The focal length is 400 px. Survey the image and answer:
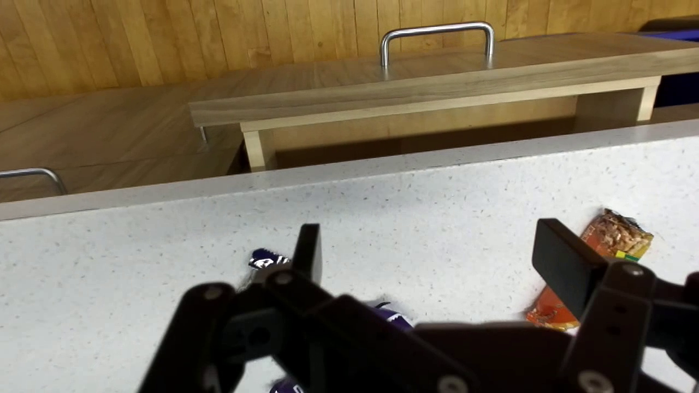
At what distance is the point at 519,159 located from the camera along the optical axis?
0.983 ft

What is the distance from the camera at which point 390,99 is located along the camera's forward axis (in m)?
0.319

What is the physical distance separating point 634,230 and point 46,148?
69.8 cm

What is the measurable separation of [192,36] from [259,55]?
0.171 meters

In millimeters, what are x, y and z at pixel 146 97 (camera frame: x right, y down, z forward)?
(-432, -197, 832)

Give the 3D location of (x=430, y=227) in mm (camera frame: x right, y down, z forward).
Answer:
(62, 28, 317)

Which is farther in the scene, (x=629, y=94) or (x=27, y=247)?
(x=629, y=94)

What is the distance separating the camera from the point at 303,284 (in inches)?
4.33

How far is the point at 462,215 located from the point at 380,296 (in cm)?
9.9

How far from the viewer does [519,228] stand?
32.6cm

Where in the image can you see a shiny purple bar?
(394,317)

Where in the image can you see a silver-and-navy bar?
(267, 258)

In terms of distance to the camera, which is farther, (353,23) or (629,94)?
(353,23)

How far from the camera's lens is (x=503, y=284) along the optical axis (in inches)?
13.78

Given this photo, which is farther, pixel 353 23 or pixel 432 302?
pixel 353 23

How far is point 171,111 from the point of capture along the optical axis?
70.2 cm

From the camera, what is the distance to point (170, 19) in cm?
99.8

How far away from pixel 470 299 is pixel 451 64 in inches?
8.26

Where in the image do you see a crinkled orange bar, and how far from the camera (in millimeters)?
(611,235), 313 millimeters

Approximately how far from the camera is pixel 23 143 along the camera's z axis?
0.592 metres
